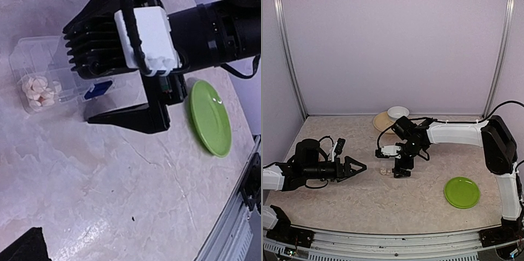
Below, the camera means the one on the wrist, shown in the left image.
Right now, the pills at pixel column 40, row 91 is 0.16 m from the gripper tips.
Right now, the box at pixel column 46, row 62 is 0.21 m from the gripper tips.
